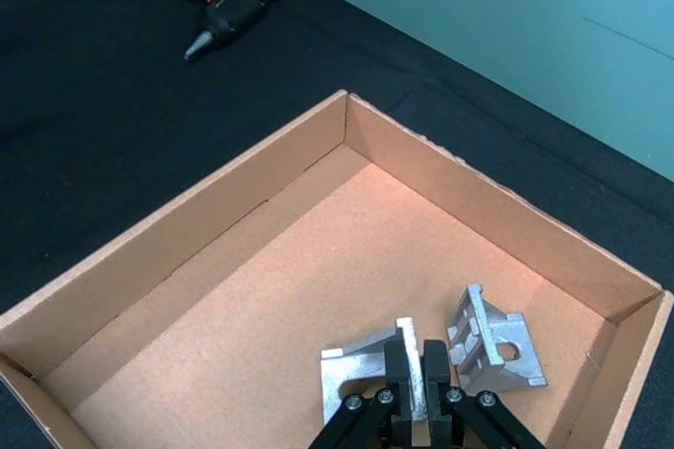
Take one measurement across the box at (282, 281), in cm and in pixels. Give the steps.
Actual span ≈ 25.8 cm
Edge pixels: (51, 282), (651, 281)
Span in the image = √((651 − 51)² + (282 − 281)²) = 600 px
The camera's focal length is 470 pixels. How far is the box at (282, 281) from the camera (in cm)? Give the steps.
Distance = focal length × actual span ÷ span in the image = 470 × 25.8 ÷ 600 = 20.2 cm
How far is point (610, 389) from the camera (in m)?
0.196
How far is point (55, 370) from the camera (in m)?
0.195
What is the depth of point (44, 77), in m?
0.308
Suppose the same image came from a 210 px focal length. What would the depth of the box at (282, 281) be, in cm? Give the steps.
Distance = focal length × actual span ÷ span in the image = 210 × 25.8 ÷ 600 = 9.0 cm
